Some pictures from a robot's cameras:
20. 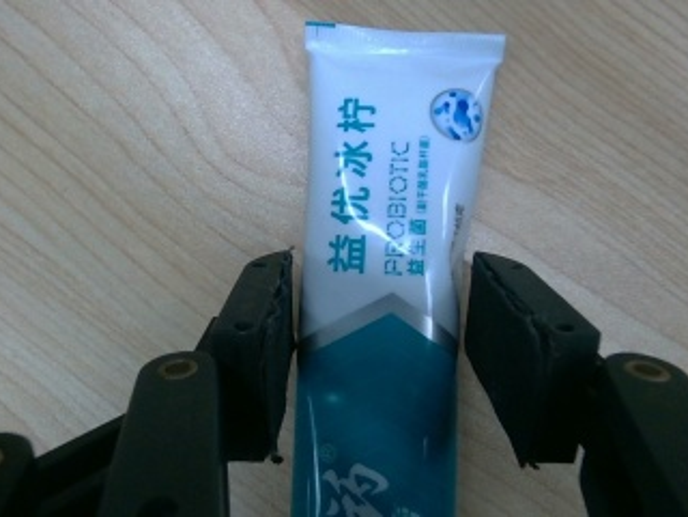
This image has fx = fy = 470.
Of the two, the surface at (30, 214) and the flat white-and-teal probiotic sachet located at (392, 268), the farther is the surface at (30, 214).
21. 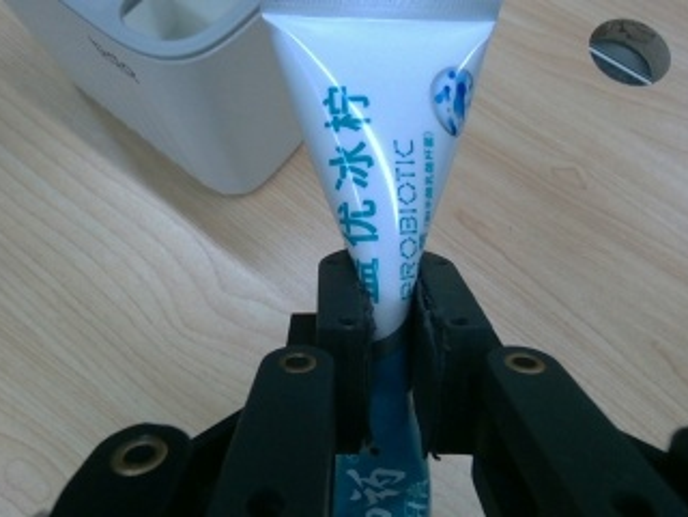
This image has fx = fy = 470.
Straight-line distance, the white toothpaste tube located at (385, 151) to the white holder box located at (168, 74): 0.102 m.
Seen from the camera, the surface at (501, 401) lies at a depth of 0.065 m.
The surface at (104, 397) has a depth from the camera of 0.217 m.
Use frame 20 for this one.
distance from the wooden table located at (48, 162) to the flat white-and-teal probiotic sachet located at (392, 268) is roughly 0.092 m
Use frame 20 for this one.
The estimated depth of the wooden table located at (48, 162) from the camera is 0.118 m.
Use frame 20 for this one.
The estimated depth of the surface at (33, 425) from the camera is 0.114 m.
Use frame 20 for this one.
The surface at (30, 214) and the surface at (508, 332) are 0.116 m apart.
